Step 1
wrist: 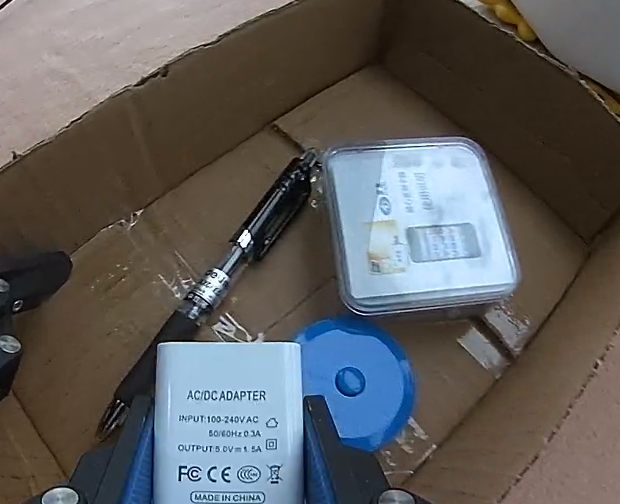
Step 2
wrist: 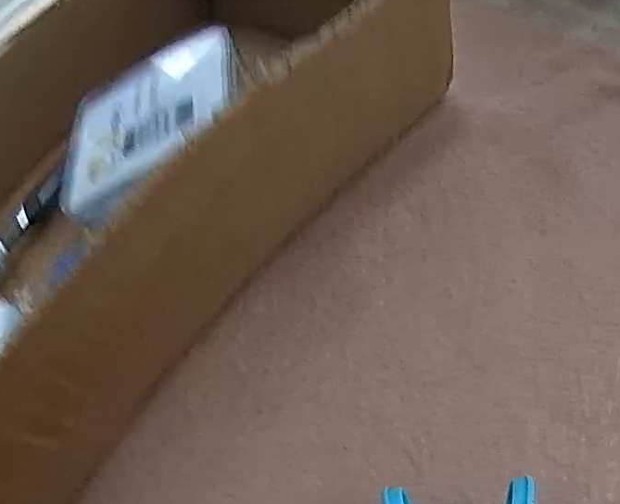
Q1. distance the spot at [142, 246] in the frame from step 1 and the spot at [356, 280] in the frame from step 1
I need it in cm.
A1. 9.1

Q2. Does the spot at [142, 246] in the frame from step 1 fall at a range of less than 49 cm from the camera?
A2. yes

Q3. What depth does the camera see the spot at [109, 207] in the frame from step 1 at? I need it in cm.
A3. 18.9

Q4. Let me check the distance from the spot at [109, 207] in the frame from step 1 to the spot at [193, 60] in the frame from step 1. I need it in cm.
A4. 7.0

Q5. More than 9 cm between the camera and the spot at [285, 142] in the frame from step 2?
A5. yes

